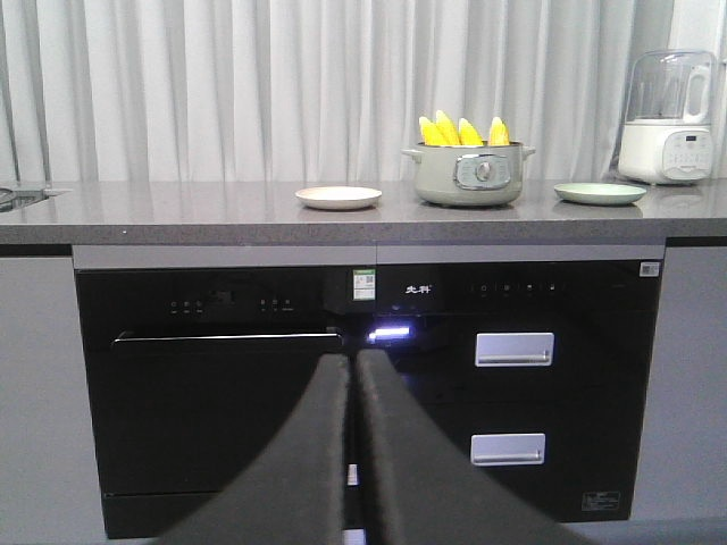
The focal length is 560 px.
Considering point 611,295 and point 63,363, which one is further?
point 611,295

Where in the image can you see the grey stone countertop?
(149, 212)

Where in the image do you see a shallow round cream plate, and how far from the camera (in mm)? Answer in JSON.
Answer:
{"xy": [337, 196], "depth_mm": 1300}

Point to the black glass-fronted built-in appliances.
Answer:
(215,397)

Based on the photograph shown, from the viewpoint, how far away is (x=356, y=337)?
1.168 metres

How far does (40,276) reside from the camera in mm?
1058

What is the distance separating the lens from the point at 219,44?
1599 millimetres

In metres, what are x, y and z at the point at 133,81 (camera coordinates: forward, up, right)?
(1.616, 0.475, -0.624)

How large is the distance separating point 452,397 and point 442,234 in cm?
36.5

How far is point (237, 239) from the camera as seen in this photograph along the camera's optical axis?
106.6 centimetres

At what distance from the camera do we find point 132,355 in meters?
1.129

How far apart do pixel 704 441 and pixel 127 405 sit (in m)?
1.257

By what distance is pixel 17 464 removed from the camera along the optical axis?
1145 millimetres

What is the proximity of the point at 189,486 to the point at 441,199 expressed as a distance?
0.825 meters

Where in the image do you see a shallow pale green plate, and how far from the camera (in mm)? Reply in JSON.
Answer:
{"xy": [599, 194], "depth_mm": 1242}

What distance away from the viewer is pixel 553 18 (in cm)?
163.3

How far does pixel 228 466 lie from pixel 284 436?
123.6 cm

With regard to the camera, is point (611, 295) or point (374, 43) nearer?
point (611, 295)

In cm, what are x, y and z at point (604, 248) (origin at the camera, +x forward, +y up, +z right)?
(114.7, -0.1, 51.0)

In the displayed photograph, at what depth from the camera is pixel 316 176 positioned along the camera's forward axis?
170.1cm

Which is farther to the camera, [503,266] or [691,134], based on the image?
[691,134]
